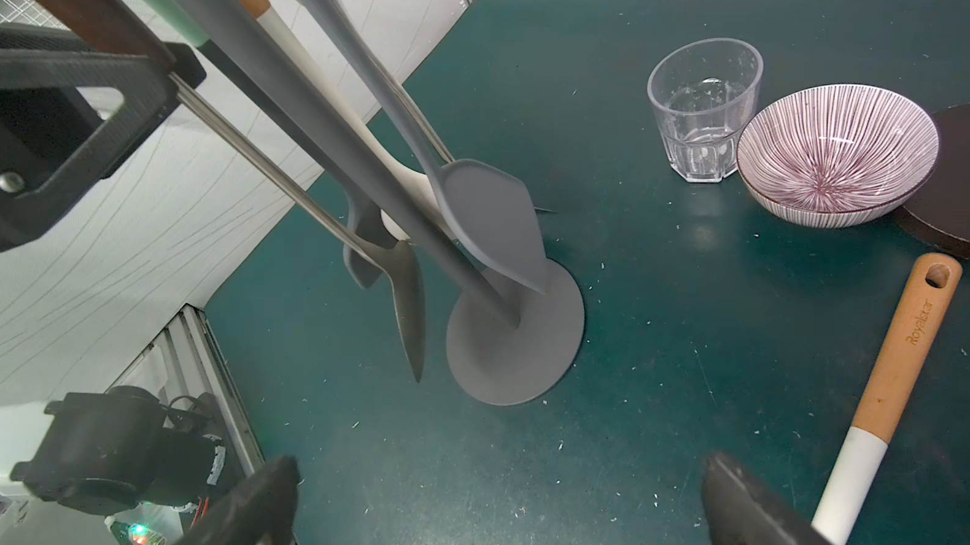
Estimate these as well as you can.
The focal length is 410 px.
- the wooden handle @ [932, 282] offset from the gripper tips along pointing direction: 17.6 centimeters
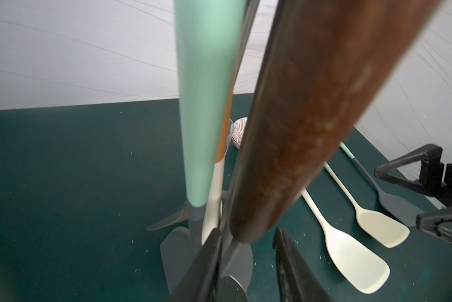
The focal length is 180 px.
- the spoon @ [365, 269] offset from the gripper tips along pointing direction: 12.9 centimeters
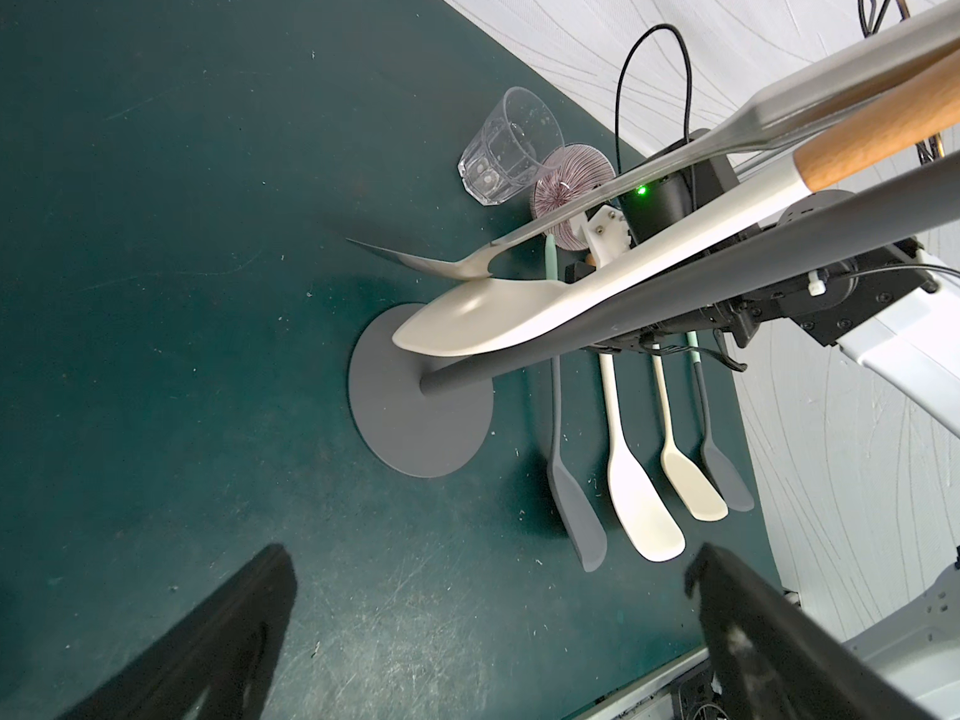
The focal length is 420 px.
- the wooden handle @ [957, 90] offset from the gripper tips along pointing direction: 6.1 centimeters
